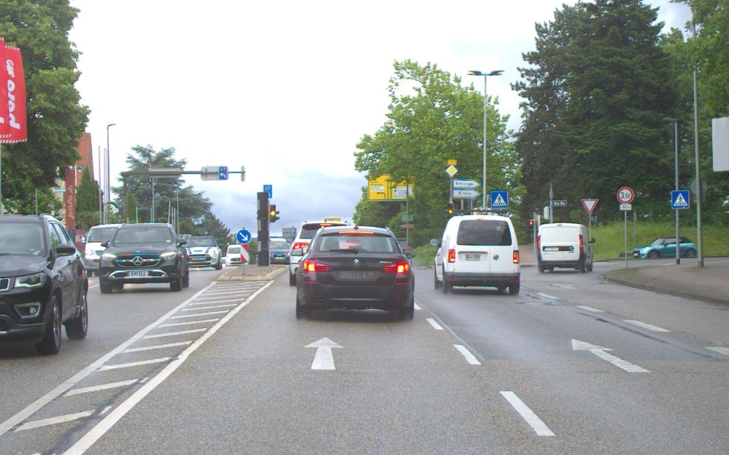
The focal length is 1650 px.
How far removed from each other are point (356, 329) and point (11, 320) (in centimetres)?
636

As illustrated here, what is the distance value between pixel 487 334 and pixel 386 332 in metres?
1.44

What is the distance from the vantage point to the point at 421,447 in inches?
441

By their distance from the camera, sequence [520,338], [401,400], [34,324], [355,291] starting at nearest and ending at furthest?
[401,400] → [34,324] → [520,338] → [355,291]

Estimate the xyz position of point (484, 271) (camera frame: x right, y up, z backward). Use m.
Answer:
(2.66, -0.96, -36.47)

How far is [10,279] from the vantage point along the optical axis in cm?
1890

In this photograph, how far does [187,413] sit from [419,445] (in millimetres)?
2574

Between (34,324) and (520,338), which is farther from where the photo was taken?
(520,338)

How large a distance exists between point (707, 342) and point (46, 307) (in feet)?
29.4

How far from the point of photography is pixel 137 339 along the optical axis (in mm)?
21184

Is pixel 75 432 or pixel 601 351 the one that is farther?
pixel 601 351

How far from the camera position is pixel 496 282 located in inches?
1432

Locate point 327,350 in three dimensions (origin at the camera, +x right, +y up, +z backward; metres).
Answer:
(-0.44, -1.47, -19.66)

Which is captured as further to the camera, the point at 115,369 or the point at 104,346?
the point at 104,346

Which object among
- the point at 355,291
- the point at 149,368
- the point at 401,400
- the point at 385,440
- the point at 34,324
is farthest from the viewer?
the point at 355,291

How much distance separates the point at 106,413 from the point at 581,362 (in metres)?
7.13

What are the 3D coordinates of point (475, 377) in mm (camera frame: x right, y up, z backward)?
(1097, -1479, -16282)

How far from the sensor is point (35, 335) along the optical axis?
1900 cm

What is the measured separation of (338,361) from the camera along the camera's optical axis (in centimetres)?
1817

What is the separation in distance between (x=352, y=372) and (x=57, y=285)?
424 cm

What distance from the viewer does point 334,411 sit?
519 inches

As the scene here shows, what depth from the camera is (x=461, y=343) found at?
2121 cm

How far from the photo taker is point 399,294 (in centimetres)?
2442
